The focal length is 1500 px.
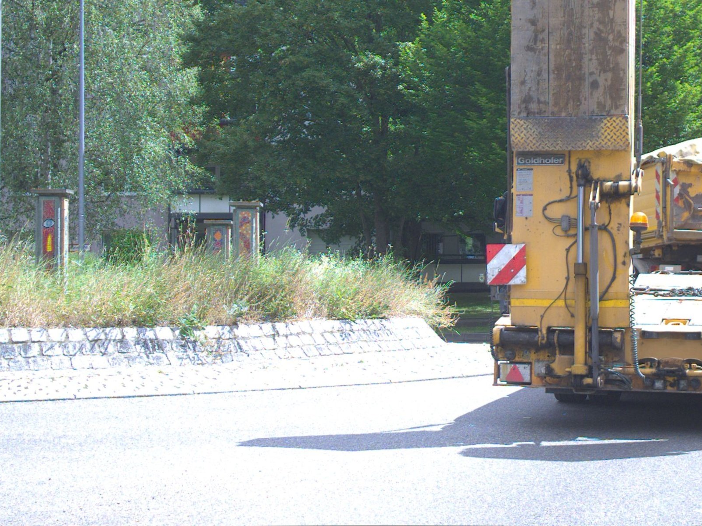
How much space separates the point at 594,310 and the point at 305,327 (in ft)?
20.2

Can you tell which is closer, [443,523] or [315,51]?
[443,523]

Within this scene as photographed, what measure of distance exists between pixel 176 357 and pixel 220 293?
1.12 m

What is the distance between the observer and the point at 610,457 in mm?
9587

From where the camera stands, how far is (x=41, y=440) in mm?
10392

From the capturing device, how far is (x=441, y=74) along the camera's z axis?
34400 millimetres

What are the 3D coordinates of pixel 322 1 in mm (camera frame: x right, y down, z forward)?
(-655, -5954, 34408)

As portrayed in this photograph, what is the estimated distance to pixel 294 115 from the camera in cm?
3581

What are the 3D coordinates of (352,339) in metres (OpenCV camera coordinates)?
(0.01, 0.83, 16.40)

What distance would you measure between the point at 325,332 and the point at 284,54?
20.1m

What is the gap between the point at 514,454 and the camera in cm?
968

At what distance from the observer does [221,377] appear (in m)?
13.8

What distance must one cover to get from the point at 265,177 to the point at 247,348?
20.8m

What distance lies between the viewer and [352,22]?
34.5 meters

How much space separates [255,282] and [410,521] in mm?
8714

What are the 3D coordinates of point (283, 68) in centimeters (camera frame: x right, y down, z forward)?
(-160, -458, 3552)

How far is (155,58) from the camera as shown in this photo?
43.5 metres

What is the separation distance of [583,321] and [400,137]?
2676 centimetres

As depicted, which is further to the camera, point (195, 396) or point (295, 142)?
point (295, 142)

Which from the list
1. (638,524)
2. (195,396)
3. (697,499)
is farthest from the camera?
(195,396)

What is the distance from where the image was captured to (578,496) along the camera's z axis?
26.4 ft

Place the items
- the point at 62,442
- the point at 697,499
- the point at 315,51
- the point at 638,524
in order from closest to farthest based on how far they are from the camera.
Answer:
the point at 638,524
the point at 697,499
the point at 62,442
the point at 315,51

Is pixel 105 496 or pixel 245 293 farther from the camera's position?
pixel 245 293
